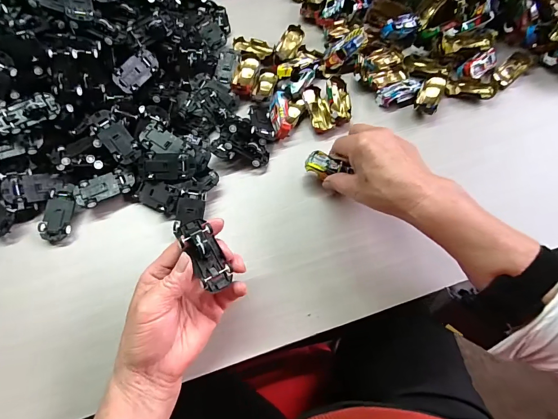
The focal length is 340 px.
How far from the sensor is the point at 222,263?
301 mm

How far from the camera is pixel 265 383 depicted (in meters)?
0.56

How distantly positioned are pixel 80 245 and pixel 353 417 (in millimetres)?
348

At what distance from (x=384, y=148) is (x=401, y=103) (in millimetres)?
178

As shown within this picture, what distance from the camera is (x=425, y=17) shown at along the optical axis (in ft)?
1.69

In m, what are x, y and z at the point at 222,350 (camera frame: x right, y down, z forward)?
(-0.057, 0.139, 0.341)

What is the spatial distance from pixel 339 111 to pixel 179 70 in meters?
0.22

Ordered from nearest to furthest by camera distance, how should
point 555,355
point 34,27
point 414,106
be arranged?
point 555,355
point 34,27
point 414,106

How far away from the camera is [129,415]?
27.1 cm

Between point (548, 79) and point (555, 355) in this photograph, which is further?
point (548, 79)

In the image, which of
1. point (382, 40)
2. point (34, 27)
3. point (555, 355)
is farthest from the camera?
point (382, 40)

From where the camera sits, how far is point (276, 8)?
0.53 meters

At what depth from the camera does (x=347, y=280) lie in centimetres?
38.0

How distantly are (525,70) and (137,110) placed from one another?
53.1 cm

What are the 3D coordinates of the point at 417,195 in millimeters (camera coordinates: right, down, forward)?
(120, -12, 305)

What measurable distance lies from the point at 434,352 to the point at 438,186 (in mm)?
276

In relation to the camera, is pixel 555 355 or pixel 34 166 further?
pixel 34 166

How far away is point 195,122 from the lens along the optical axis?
433 millimetres

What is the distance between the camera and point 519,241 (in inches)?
11.33

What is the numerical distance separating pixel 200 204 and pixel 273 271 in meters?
0.11

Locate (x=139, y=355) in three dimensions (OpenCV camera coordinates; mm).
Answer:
(-110, 115, 269)

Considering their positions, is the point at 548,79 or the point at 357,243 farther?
the point at 548,79

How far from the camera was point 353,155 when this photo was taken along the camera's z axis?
33.7 cm
